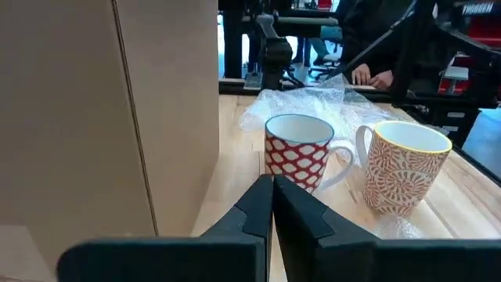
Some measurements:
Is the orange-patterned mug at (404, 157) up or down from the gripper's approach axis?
down
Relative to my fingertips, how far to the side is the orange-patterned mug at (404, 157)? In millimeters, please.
161 mm right
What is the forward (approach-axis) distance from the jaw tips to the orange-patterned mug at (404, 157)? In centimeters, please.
~16.6 cm
